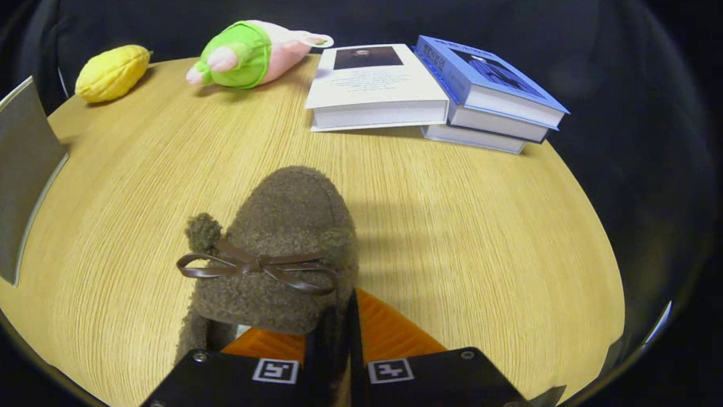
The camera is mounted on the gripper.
[request] whether the spot at pixel column 131, row 63 is farther from the viewer than the spot at pixel column 145, row 301
Yes or no?
[reply] yes
[request] How far back from the lens is the spot at pixel column 363, row 139?
[reply] Estimated at 0.296 meters.
[request] How much distance lies between the spot at pixel column 131, row 63 and the spot at pixel column 363, row 139, point to point?
[reply] I get 0.480 meters.
[request] What's the depth to the spot at pixel column 450, row 304?
[reply] The spot at pixel column 450, row 304 sits about 0.187 meters away.
[request] How far does the camera sit from the spot at pixel column 485, row 133?
[reply] Estimated at 0.290 meters.
[request] Which one is closer up, the spot at pixel column 549, row 222 or the spot at pixel column 129, row 255?
[reply] It's the spot at pixel column 129, row 255.
